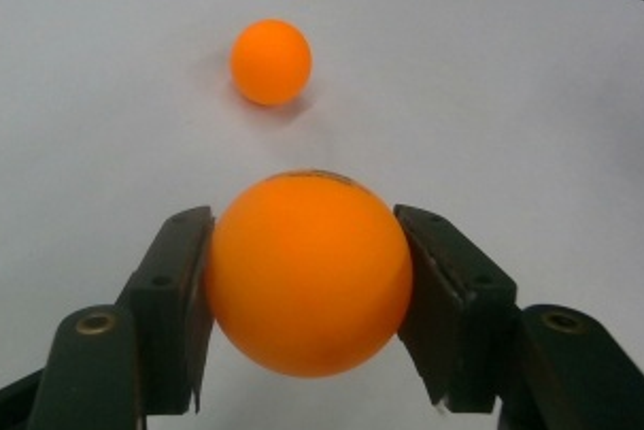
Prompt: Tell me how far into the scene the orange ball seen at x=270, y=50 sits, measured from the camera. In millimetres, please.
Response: 210 mm

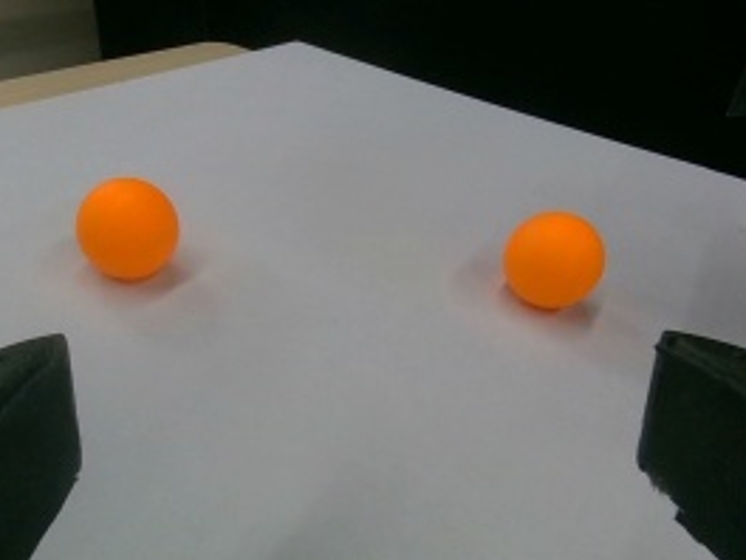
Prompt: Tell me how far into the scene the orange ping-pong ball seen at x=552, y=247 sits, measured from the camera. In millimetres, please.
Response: 242 mm

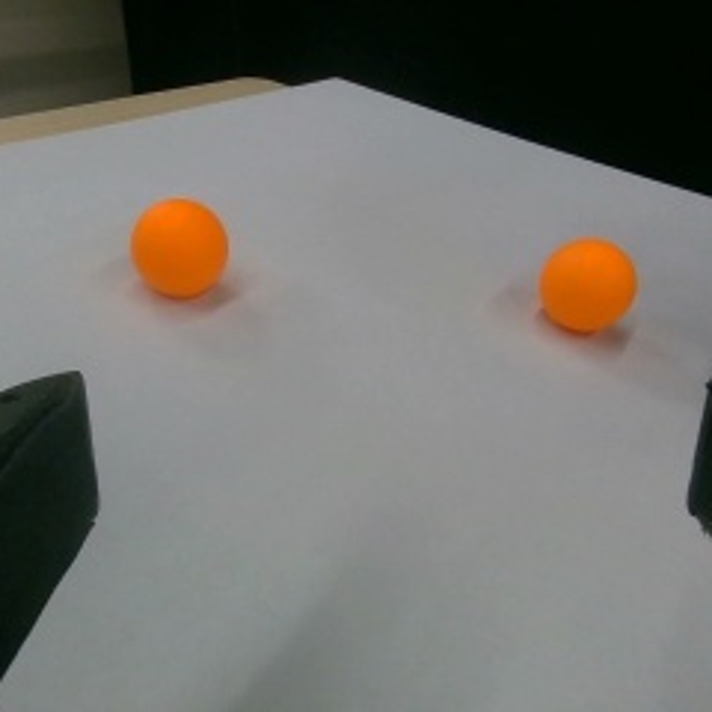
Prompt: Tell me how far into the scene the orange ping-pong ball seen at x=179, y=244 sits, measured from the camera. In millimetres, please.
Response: 255 mm

